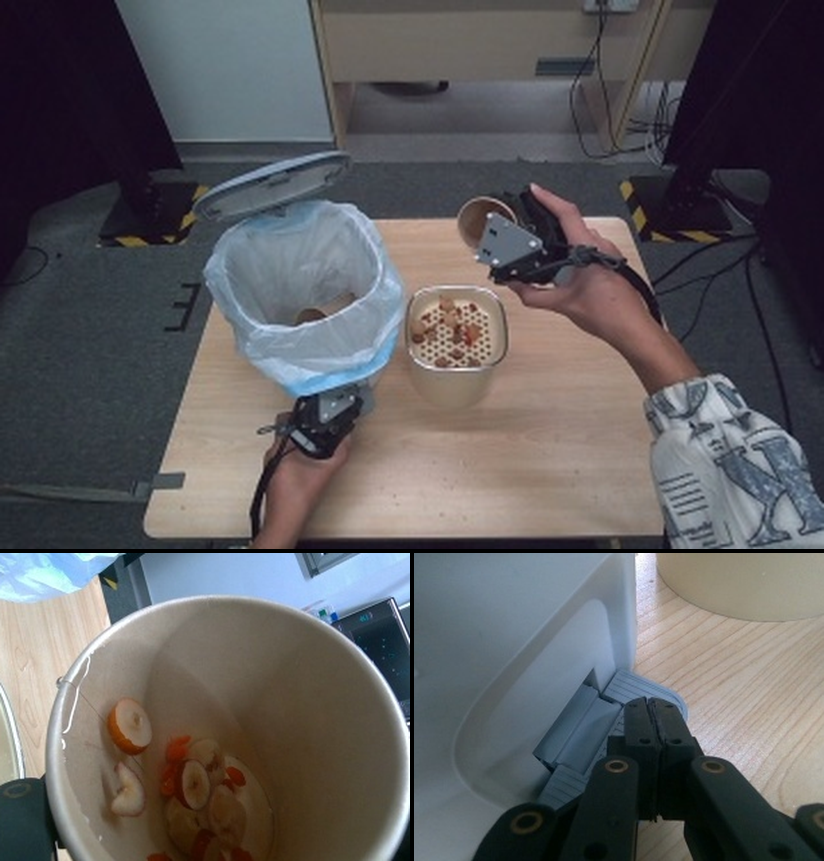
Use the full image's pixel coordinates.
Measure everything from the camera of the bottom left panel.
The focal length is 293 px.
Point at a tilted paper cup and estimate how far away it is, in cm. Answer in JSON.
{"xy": [226, 732], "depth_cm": 13.0}
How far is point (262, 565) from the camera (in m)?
1.362
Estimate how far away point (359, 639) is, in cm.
150.6
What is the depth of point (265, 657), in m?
0.096
